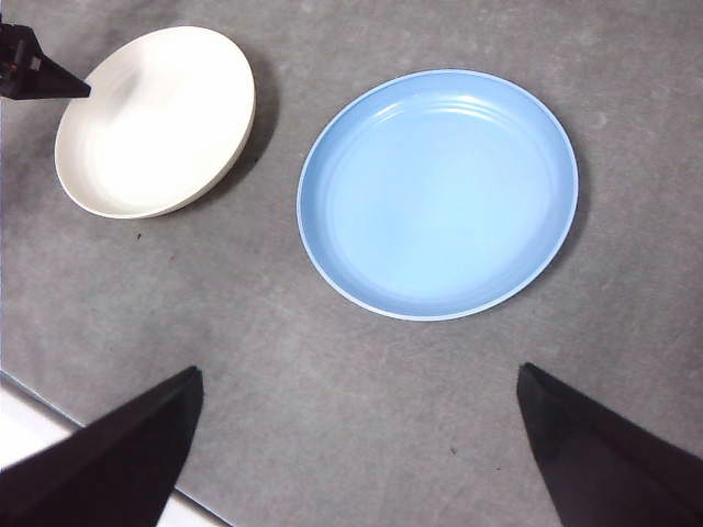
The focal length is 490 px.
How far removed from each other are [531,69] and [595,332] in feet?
0.712

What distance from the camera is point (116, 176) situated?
450mm

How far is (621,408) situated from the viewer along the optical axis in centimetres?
30.0

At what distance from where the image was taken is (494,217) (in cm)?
35.9

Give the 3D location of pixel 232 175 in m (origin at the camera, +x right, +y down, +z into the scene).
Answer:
(-0.113, -0.076, 0.436)

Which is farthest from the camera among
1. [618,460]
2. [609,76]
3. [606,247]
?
[609,76]

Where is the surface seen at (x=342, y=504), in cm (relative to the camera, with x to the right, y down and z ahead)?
(-1.2, 15.6, 32.0)

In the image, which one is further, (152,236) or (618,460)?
(152,236)

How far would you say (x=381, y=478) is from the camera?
320 millimetres

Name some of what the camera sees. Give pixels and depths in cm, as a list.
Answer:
- blue plate [439,192]: 37.7 cm
- white plate [155,122]: 47.2 cm

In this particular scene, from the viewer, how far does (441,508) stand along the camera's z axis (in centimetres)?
30.5

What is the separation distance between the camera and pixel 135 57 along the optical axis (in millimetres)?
493

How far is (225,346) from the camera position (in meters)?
0.379

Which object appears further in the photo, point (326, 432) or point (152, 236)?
point (152, 236)

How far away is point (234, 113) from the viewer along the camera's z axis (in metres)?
0.445

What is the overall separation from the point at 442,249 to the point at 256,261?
0.149 metres

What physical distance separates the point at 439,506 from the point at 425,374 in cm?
8.0

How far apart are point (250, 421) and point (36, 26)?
0.548m
